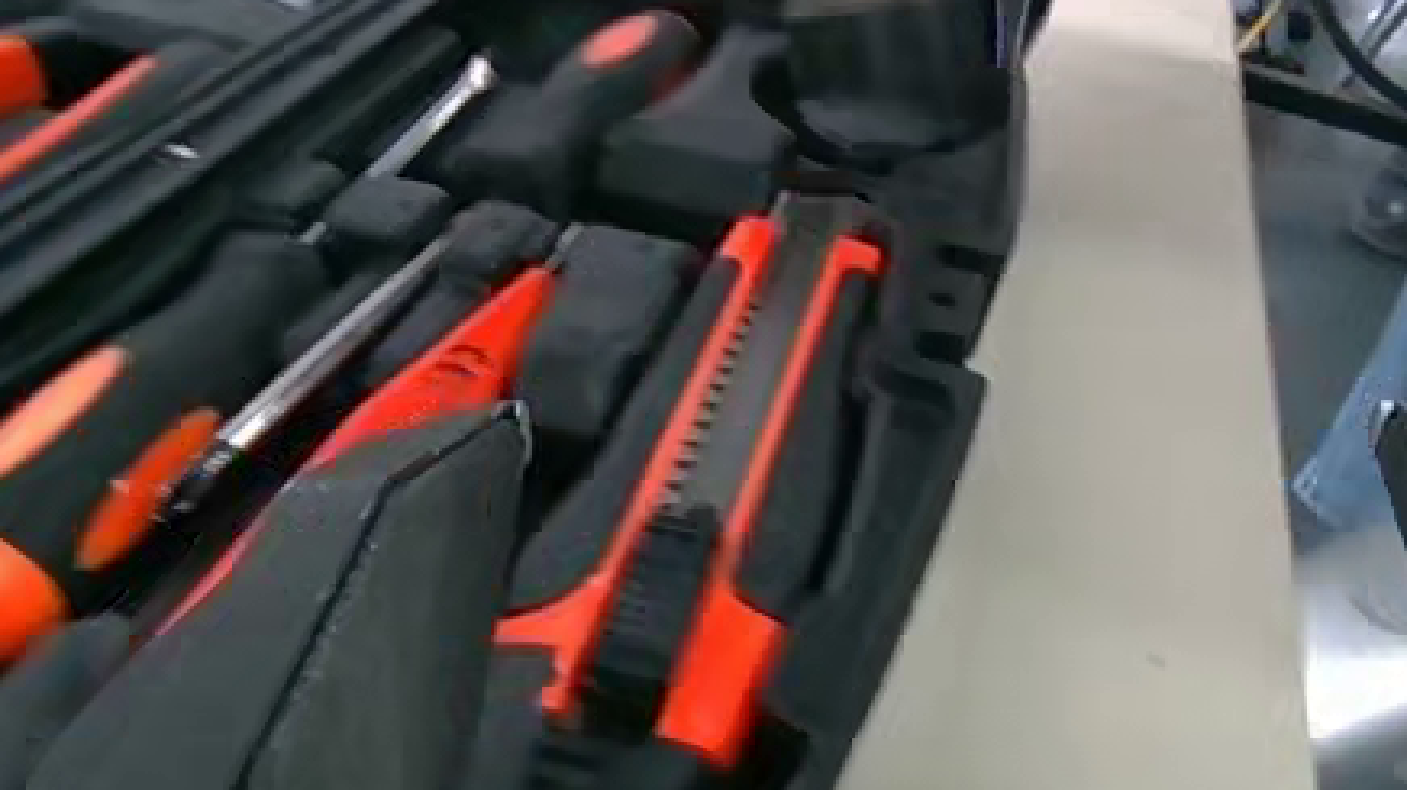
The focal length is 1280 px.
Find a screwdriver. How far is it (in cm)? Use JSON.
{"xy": [17, 540], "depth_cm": 15.7}
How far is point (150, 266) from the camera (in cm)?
20.6
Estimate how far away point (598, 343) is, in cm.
20.2
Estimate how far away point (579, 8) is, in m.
0.32
